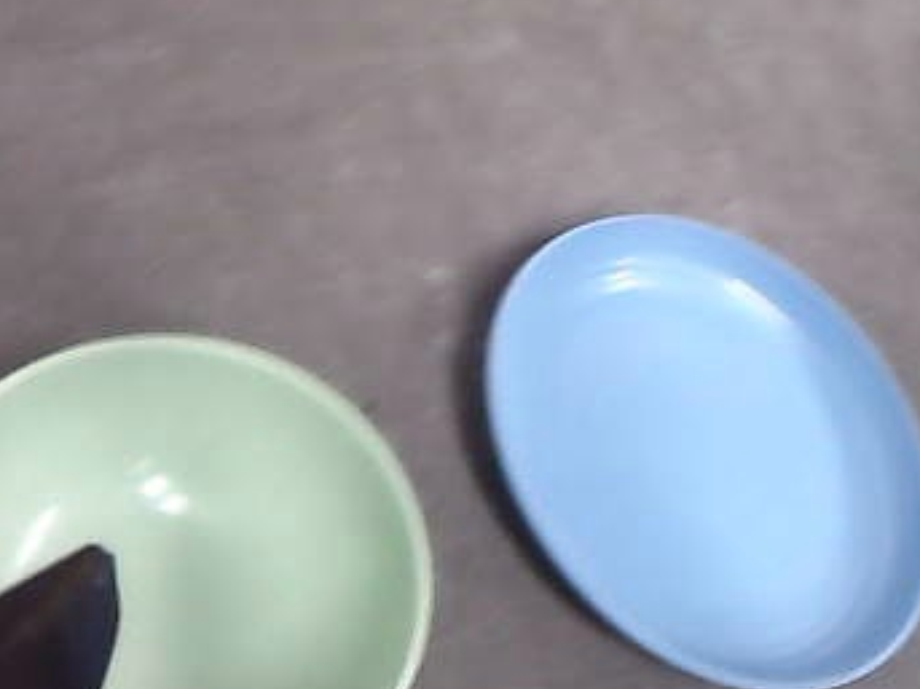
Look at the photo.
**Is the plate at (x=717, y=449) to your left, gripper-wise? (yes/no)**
no

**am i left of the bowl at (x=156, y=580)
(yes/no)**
no

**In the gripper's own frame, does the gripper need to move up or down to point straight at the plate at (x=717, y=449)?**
It's down.

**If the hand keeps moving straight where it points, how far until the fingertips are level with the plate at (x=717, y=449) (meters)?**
0.330 m along the approach axis.

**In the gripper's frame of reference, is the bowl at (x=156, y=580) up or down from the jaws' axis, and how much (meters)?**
Go 0.141 m down.

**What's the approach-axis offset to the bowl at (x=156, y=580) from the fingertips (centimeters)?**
20.5 cm from the fingertips.

